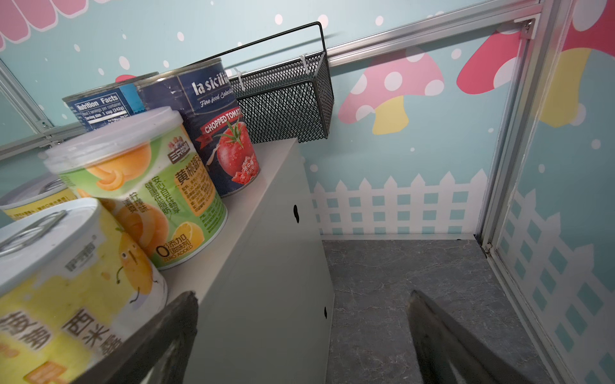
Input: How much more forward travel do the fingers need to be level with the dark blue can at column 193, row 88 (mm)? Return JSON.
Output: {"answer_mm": 122}
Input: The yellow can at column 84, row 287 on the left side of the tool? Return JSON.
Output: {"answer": true}
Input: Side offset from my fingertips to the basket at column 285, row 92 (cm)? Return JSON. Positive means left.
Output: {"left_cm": 1.9}
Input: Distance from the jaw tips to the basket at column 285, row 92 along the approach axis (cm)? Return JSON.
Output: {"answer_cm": 24.7}
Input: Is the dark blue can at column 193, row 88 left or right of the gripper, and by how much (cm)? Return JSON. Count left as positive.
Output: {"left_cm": 8.3}
